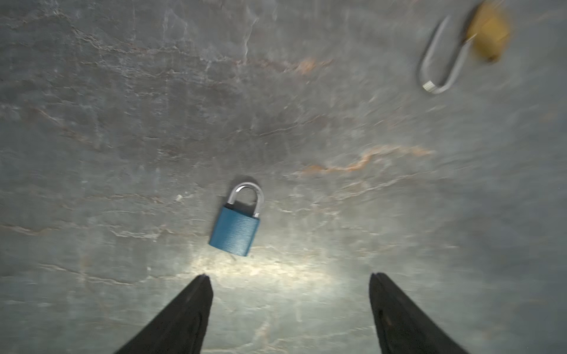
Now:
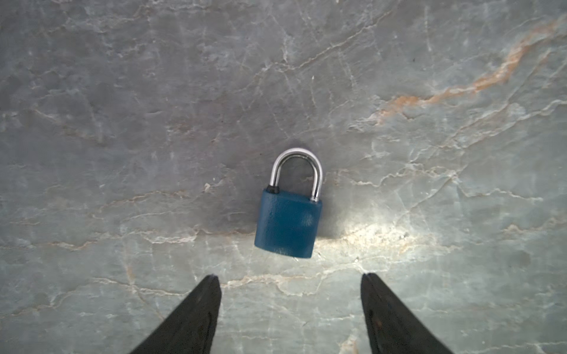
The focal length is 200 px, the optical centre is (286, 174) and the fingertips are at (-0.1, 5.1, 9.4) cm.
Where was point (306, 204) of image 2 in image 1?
[251, 219]
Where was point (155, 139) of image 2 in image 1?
[146, 156]
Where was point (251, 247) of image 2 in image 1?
[203, 246]
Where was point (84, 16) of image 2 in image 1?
[116, 63]
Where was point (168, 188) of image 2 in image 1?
[146, 193]
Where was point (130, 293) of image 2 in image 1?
[77, 282]
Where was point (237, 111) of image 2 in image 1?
[214, 151]
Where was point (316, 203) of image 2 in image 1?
[256, 220]
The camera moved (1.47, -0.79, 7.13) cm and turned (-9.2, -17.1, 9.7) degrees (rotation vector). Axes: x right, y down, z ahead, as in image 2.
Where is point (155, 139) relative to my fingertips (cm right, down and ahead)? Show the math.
In image 1: (146, 156)
Lens distortion: small
Corrected for the turn = (146, 156) rotated by (9.2, 17.1, -9.7) degrees = (216, 144)
Disparity in x = 216 − 155 = 61 px
Pixels from centre = 216 − 286 = -70 px
Depth = (focal length × move right − pixels from centre × move ahead) / disparity = (200 × 1.47 − (-70) × 7.13) / 61 = (294 − (-499.1)) / 61 = 793.1 / 61 = 13.0 cm
Right of the camera ≈ -8.6 cm
Down from the camera ≈ -2.1 cm
From the fingertips = (right, down, depth) − fingertips = (-8.6, -2.1, 13.0) − (-0.1, 5.1, 9.4) = (-8.5, -7.2, 3.6) cm
Would closing now pinch that exact spot? no
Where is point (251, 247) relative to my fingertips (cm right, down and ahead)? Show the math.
In image 1: (203, 246)
Lens distortion: small
Corrected for the turn = (203, 246) rotated by (9.2, 17.1, -9.7) degrees = (278, 215)
Disparity in y = 215 − 247 = -32 px
Pixels from centre = 215 − 174 = 41 px
Depth = (focal length × move down − pixels from centre × move ahead) / disparity = (200 × (-0.79) − 41 × 7.13) / (-32) = (-158 − 292.33) / (-32) = -450.33 / (-32) = 14.1 cm
Right of the camera ≈ -2.5 cm
Down from the camera ≈ 4.8 cm
From the fingertips = (right, down, depth) − fingertips = (-2.5, 4.8, 14.1) − (-0.1, 5.1, 9.4) = (-2.4, -0.3, 4.7) cm
Would closing now pinch that exact spot? no
